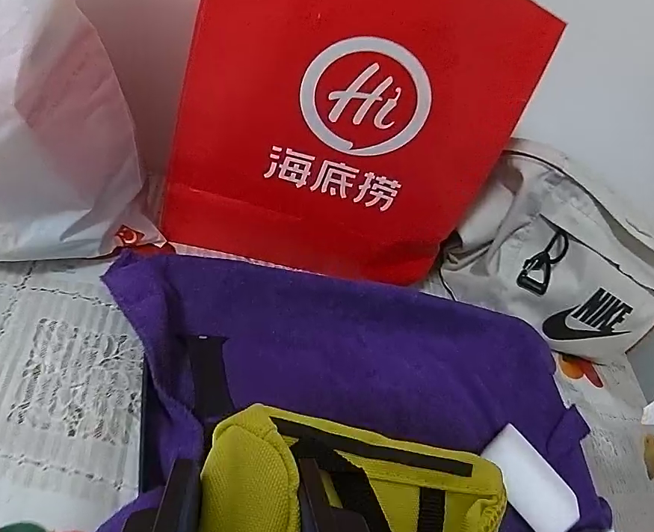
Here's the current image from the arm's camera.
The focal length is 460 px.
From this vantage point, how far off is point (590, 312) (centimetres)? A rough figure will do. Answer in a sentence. The camera is separated from point (590, 312) by 41 cm.
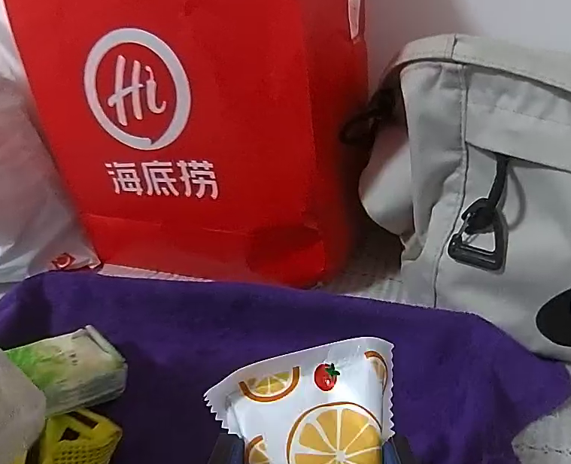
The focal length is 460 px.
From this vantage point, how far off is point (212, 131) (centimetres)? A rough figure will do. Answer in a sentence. The camera is separated from point (212, 131) by 27 cm.
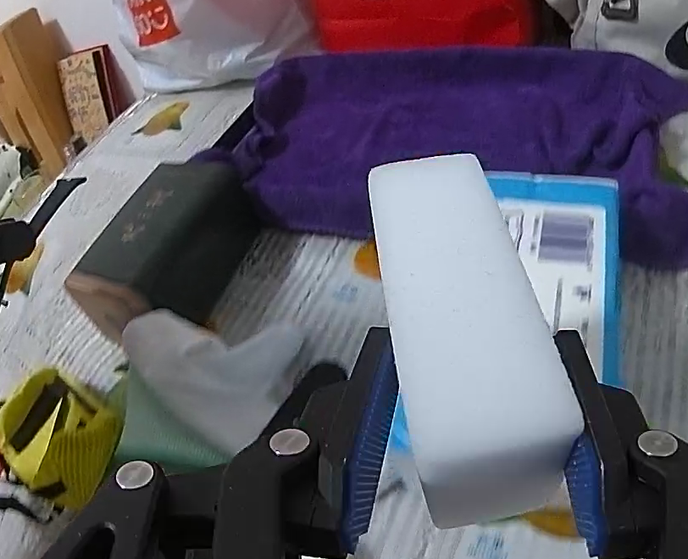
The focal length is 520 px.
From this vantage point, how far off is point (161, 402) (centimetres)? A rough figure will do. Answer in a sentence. The camera is separated from point (161, 402) by 25 cm.
